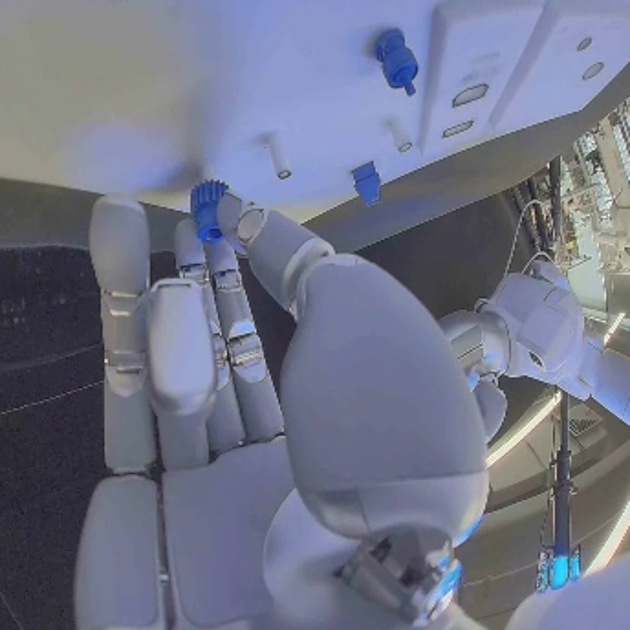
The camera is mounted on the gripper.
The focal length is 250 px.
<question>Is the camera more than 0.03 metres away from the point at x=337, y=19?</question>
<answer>yes</answer>
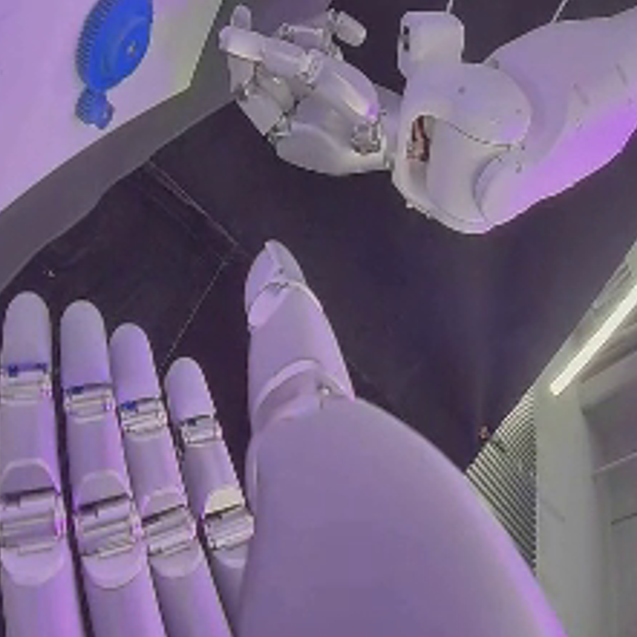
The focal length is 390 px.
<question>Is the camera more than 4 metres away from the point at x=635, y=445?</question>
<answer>no</answer>
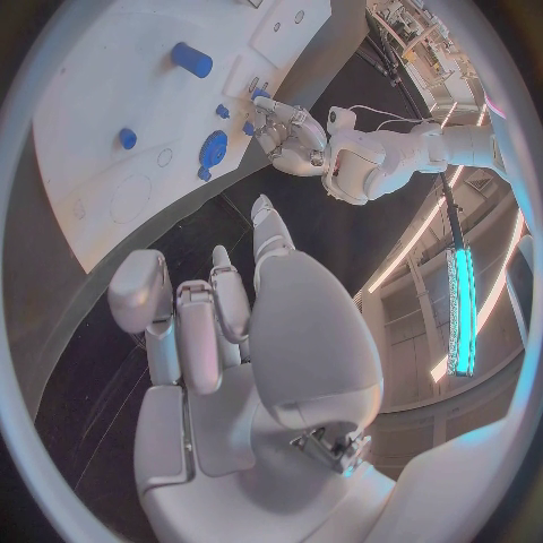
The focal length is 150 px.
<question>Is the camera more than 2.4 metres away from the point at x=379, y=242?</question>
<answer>no</answer>
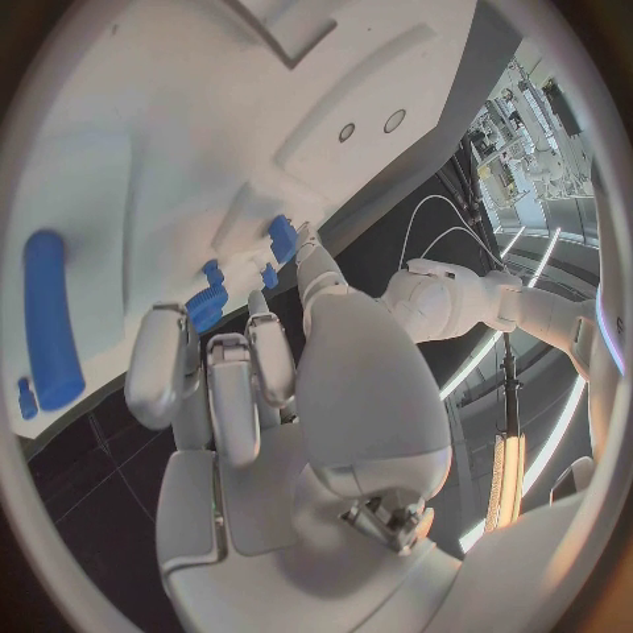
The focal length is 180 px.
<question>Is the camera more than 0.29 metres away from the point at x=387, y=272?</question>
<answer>yes</answer>
